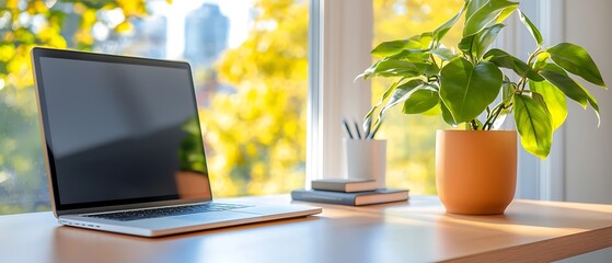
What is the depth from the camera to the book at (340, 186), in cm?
163.1
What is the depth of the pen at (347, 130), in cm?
182.7
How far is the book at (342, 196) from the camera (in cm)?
161.2
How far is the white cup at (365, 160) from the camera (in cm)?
177.0
